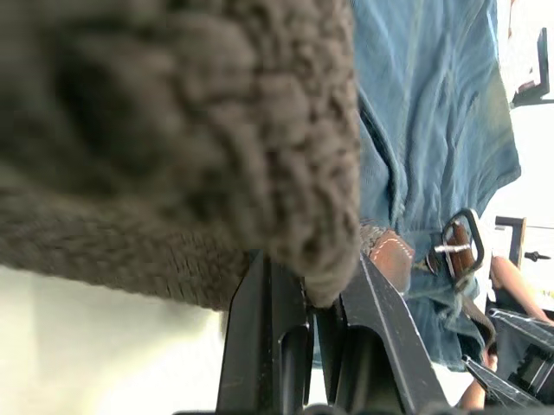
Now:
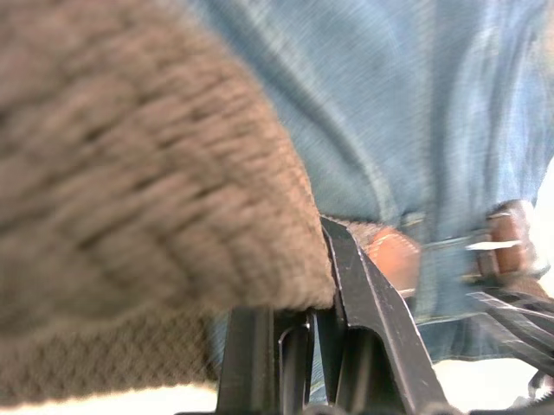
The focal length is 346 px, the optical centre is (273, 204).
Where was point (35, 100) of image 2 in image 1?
out of view
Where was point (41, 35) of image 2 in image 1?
out of view
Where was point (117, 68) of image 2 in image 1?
out of view
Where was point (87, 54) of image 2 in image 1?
out of view
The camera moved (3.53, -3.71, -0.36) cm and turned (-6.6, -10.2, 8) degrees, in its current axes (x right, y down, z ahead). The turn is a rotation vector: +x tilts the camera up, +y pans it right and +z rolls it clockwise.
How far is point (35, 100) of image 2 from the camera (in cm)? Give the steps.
Match in image 1: out of view, so can't triangulate
Estimated depth ≈ 6.3 cm
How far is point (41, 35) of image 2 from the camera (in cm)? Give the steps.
Match in image 1: out of view, so can't triangulate
Estimated depth ≈ 6.4 cm
